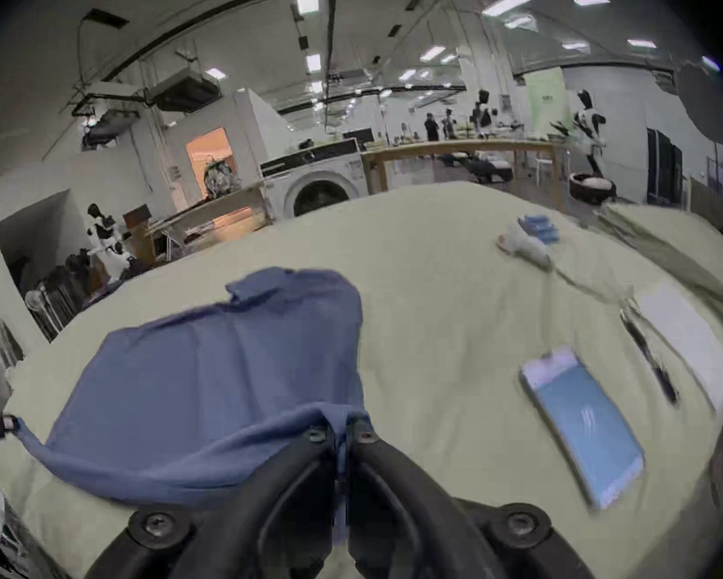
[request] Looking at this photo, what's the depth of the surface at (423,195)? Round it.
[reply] 88 cm
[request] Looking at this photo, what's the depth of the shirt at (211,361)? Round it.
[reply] 30 cm
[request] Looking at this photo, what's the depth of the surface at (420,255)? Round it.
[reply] 46 cm
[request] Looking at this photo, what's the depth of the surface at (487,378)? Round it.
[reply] 22 cm
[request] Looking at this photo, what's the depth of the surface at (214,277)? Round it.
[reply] 60 cm
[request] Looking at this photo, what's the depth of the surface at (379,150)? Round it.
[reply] 137 cm
